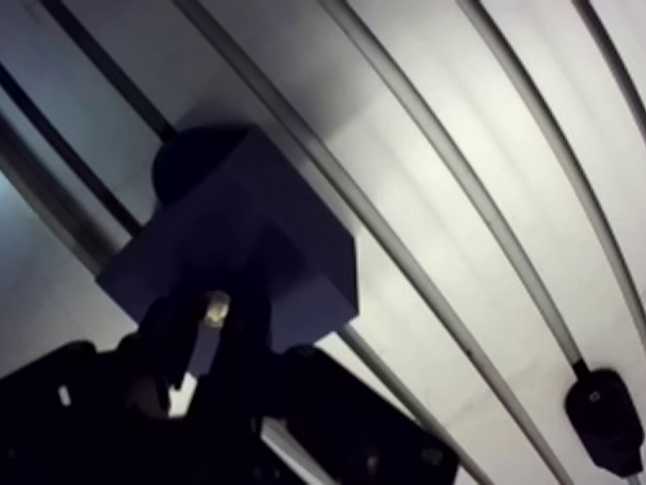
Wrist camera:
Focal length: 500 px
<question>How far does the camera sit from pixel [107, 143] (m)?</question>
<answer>0.228 meters</answer>
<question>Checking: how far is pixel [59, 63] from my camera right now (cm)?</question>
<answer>21.1 centimeters</answer>
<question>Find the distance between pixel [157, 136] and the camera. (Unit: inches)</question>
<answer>9.0 inches</answer>
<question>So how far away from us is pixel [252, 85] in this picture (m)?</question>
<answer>0.221 meters</answer>
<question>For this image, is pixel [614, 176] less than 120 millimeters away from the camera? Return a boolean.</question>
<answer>False</answer>
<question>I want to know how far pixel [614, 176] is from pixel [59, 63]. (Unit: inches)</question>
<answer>11.4 inches</answer>
